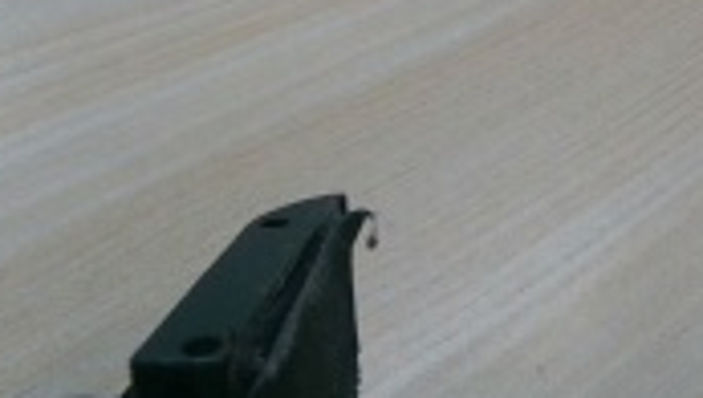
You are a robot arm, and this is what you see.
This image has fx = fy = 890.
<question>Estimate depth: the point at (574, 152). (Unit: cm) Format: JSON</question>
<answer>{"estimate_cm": 15.6}</answer>
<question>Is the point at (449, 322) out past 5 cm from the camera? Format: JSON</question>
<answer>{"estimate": true}</answer>
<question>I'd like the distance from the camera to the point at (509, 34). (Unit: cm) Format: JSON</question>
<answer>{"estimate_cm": 17.5}</answer>
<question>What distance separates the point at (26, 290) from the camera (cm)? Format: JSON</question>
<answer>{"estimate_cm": 13.5}</answer>
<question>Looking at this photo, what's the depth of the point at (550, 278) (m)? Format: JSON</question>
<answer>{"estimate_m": 0.139}</answer>
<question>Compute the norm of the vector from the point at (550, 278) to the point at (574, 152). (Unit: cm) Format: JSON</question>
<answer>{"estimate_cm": 2.8}</answer>
